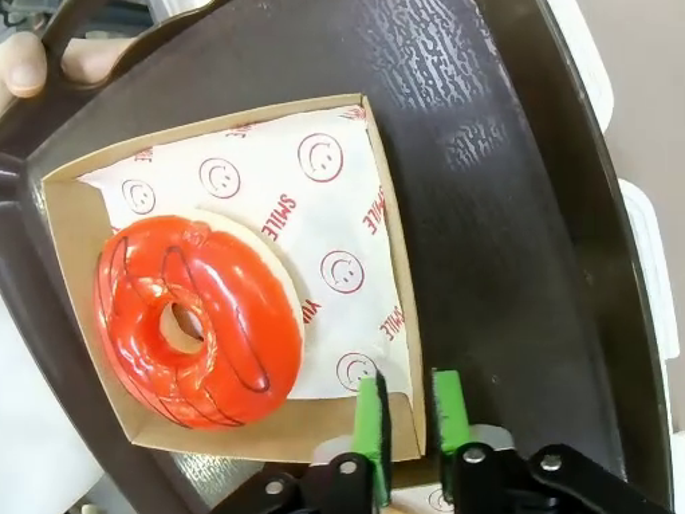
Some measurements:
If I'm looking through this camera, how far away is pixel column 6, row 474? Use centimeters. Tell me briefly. The z-distance from the camera to pixel column 6, row 474 is 34.9 centimeters.
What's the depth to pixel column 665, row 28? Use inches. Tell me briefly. The depth of pixel column 665, row 28 is 12.0 inches.
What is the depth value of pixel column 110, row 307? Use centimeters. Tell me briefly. Pixel column 110, row 307 lies at roughly 18.0 centimeters from the camera.
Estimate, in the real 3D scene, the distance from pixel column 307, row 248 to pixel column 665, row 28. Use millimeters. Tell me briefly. Between pixel column 307, row 248 and pixel column 665, row 28, the distance is 358 millimeters.
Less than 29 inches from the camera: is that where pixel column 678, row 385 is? yes
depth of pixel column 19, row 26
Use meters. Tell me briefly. Pixel column 19, row 26 appears at a camera distance of 0.963 meters.
